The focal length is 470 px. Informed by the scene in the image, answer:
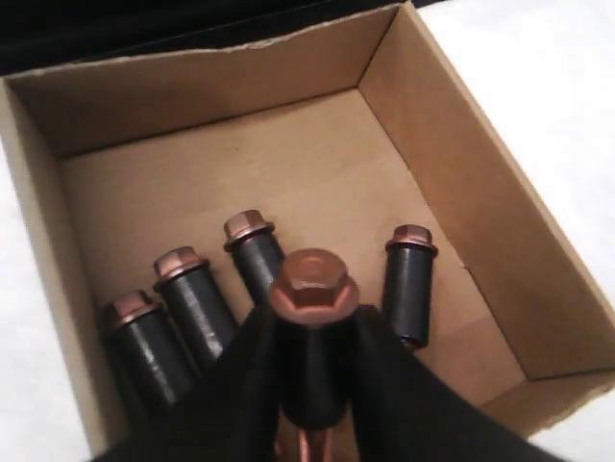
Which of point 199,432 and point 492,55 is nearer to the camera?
point 199,432

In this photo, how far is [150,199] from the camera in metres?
0.192

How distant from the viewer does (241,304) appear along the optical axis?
0.602 feet

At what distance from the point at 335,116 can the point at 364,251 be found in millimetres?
68

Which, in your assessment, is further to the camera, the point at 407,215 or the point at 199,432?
the point at 407,215

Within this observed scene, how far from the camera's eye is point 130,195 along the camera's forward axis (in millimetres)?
190

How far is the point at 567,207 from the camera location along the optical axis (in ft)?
0.798

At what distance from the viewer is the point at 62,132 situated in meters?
0.179

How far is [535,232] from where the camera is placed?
0.554 ft

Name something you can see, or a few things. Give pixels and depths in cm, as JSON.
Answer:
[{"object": "black sleeve", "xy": [307, 395], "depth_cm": 10.5}, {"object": "open cardboard box", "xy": [480, 213], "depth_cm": 19.0}]

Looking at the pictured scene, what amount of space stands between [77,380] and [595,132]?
0.916 ft

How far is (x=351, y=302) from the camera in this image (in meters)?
0.098

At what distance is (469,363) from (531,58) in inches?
7.40

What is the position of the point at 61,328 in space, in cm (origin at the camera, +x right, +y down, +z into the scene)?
(-6.6, 3.2, 12.9)

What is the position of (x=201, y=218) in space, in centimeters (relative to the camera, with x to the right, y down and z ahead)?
(-4.4, 0.3, 19.4)

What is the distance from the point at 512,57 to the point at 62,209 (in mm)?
249

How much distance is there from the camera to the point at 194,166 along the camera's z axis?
0.661 feet

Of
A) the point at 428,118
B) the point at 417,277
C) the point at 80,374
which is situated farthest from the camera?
the point at 428,118
